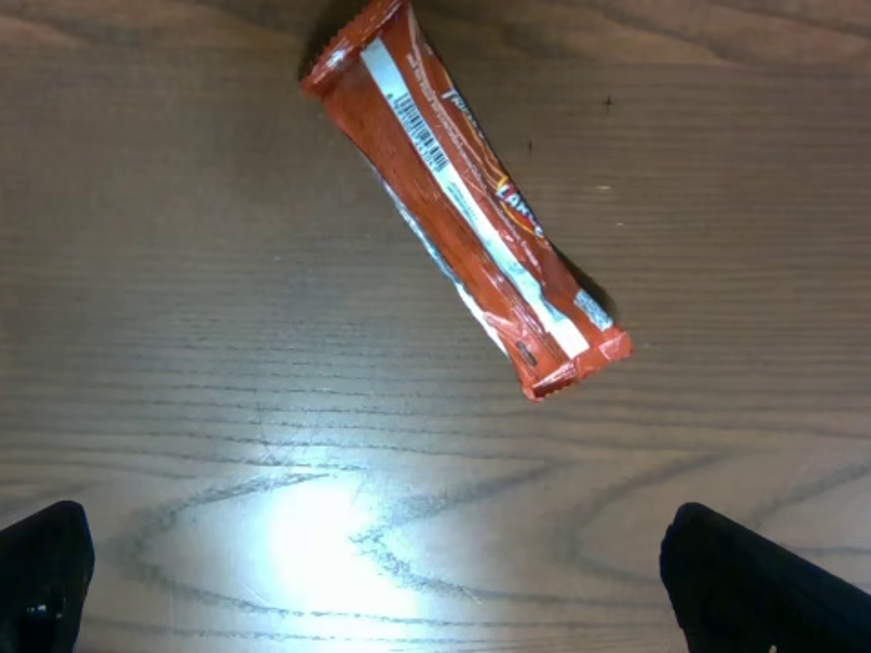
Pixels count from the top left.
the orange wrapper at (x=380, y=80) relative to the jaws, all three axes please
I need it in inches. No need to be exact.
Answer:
right: 0 in, then up: 2 in, then forward: 7 in
